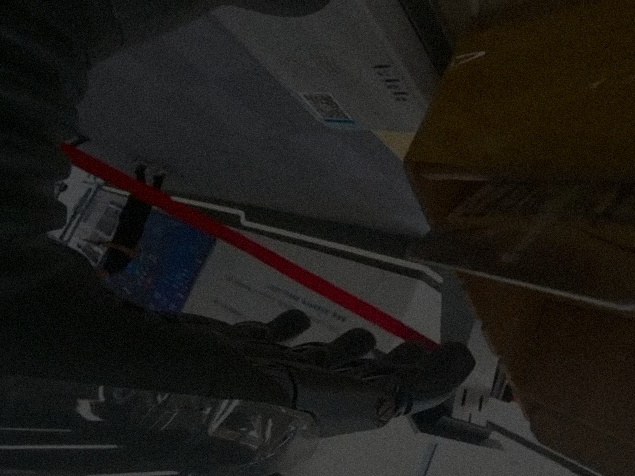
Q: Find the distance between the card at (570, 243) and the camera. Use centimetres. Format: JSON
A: {"answer_cm": 8}
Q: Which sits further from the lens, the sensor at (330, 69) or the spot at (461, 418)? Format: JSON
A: {"answer": "spot at (461, 418)"}
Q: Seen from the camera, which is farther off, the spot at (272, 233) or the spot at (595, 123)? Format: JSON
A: {"answer": "spot at (272, 233)"}
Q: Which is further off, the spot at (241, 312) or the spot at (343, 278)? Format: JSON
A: {"answer": "spot at (241, 312)"}
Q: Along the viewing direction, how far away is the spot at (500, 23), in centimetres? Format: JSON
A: {"answer_cm": 15}
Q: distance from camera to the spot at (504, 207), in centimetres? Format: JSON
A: {"answer_cm": 11}
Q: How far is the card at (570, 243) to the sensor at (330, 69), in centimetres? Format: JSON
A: {"answer_cm": 13}
